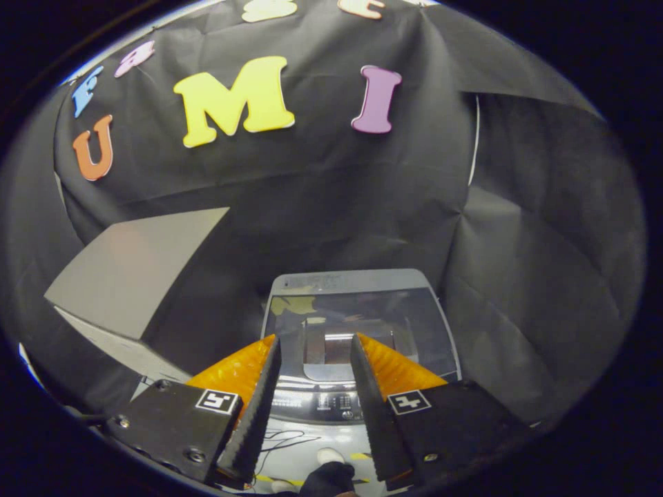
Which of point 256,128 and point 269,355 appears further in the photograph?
point 256,128

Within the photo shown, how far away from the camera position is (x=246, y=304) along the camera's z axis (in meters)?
0.41

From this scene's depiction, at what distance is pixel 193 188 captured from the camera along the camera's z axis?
60.7 cm

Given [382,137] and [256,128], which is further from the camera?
[382,137]

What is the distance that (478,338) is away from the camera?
61.4 cm

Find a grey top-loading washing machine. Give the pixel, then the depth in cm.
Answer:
(349, 283), 45.3 cm

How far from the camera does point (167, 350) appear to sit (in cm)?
15.1

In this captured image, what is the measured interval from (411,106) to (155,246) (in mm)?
777

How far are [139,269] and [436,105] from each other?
0.86 metres

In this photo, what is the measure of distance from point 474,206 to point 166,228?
0.86 meters

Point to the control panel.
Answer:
(321, 408)

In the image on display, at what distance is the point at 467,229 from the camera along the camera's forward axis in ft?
2.23

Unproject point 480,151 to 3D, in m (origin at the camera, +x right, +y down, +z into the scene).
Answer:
(0.511, -0.378, 0.554)

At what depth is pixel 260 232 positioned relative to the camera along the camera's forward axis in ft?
2.57

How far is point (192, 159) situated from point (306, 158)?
367mm

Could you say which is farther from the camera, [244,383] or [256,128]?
[256,128]

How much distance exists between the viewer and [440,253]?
803 mm

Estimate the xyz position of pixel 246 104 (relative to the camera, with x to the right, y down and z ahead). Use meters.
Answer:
(-0.225, -0.454, 0.446)

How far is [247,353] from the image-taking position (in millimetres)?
113
